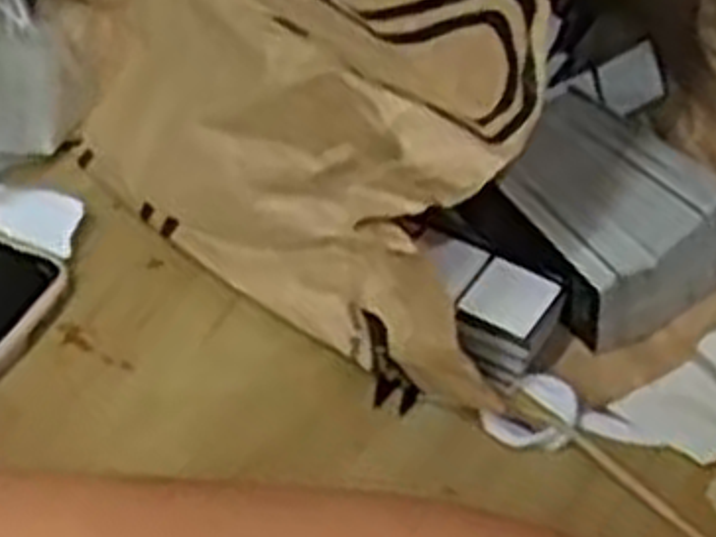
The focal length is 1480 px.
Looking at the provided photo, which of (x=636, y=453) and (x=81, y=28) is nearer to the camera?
(x=636, y=453)

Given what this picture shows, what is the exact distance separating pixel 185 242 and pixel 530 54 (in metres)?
0.20

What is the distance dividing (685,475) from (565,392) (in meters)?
0.06

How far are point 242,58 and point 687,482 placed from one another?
0.792 feet

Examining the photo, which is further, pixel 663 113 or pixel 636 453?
pixel 663 113

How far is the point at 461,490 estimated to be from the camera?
0.57 meters

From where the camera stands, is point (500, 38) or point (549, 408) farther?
point (549, 408)

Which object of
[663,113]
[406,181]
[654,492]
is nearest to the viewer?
[406,181]

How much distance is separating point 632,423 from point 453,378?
0.280ft

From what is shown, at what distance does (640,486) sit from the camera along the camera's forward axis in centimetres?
57.3

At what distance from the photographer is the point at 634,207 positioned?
63.0 cm

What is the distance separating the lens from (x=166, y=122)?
63.0cm

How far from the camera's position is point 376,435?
593mm

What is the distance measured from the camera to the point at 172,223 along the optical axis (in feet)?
2.10

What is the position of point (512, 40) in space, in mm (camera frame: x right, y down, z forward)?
(54, -80, 514)

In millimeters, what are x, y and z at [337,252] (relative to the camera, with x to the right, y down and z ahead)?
(-8, -6, 599)

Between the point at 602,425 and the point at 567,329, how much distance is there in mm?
56

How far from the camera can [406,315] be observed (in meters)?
0.57

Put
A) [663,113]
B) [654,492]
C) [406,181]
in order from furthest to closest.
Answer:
[663,113], [654,492], [406,181]

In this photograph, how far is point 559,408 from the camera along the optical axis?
0.59 metres

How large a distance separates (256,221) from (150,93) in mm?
89

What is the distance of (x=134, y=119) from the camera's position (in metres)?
0.66

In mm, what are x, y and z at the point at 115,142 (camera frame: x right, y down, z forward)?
(-110, -57, 671)
